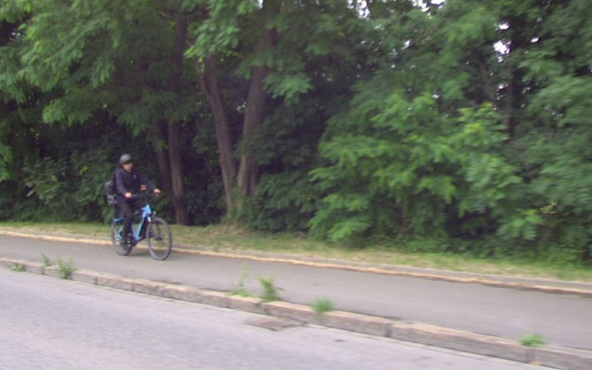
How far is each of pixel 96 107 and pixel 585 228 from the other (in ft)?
36.2

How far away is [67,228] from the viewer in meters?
18.7

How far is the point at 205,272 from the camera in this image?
412 inches

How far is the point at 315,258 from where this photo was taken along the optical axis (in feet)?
35.2

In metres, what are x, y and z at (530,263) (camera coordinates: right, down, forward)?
(3.36, 1.09, 9.70)

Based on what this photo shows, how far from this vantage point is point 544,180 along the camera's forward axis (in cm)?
974

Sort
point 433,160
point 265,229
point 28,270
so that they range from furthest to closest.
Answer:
point 265,229 → point 28,270 → point 433,160

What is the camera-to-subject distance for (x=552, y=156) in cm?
960

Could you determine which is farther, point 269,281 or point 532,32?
point 532,32

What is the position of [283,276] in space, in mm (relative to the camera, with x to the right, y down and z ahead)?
(-171, 1280, 9666)

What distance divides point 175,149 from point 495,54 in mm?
8471

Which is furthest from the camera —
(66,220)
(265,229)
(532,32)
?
(66,220)

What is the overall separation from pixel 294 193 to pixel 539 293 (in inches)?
246

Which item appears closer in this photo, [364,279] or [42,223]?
[364,279]

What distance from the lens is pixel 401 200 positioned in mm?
11159

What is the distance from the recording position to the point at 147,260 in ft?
38.4

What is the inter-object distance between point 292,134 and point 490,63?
4.12 m

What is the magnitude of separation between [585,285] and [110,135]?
57.8ft

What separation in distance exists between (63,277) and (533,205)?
24.1ft

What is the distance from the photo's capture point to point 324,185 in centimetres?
1338

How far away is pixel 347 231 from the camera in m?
11.1

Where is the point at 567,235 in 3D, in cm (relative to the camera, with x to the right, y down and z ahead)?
(411, 74, 1025)

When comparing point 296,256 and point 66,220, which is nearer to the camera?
point 296,256
